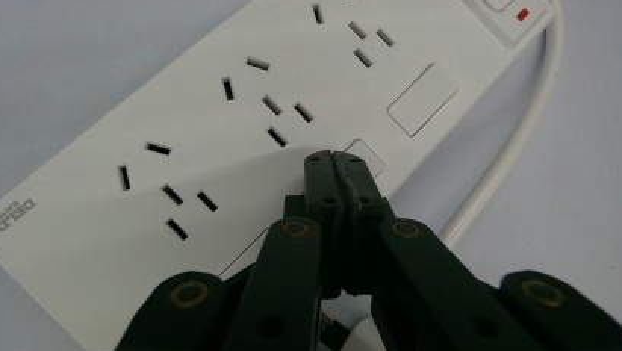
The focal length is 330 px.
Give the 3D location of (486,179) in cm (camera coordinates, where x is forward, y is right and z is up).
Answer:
(12.1, 6.5, -0.1)

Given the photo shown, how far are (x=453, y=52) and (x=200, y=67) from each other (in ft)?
0.314

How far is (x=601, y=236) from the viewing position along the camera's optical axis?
0.513 feet

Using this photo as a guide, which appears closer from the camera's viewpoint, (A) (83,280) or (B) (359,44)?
(A) (83,280)

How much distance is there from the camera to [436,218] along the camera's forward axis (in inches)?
5.65

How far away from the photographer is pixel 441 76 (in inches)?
4.97

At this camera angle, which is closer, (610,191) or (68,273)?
(68,273)

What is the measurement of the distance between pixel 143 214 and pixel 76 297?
3.0cm

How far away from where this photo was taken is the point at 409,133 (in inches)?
4.76

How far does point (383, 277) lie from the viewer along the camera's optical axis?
0.242 feet

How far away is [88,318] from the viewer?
96 mm

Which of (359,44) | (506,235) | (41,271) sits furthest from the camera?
(506,235)

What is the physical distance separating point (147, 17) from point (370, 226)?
127 mm

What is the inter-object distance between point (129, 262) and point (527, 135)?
0.152 m

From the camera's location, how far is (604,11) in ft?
0.574

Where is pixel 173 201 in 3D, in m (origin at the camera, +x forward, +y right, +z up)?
(0.105, -0.044, -0.008)

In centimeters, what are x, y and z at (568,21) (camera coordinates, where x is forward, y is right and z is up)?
(17.0, 13.4, 8.0)

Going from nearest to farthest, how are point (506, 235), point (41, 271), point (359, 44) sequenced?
point (41, 271), point (359, 44), point (506, 235)

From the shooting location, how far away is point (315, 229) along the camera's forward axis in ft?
0.241

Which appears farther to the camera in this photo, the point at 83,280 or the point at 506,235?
the point at 506,235

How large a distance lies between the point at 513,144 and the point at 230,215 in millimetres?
111

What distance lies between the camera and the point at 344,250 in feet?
0.270

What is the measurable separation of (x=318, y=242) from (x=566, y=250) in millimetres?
146
